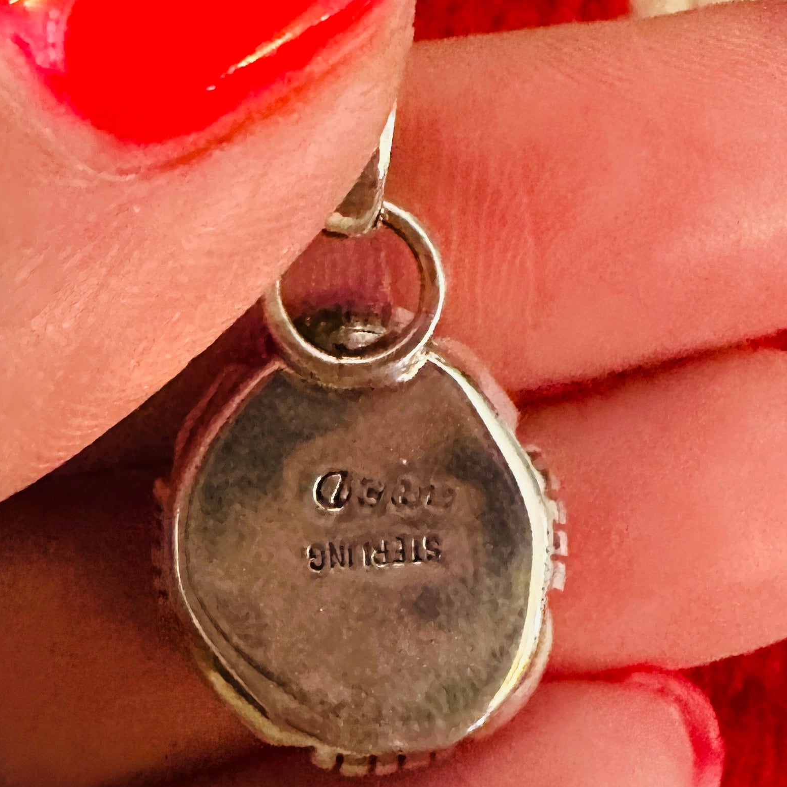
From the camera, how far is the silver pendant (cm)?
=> 11.5 centimeters
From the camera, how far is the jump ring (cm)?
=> 11.5 centimeters
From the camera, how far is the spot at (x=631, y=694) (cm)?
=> 12.4 centimeters
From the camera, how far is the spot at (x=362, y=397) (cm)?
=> 11.5 centimeters
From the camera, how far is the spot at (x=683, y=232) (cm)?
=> 12.1 centimeters
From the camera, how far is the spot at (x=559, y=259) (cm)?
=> 12.1 centimeters
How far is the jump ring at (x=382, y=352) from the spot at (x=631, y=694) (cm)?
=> 2.0 centimeters
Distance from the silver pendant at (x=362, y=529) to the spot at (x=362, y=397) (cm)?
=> 0.5 centimeters
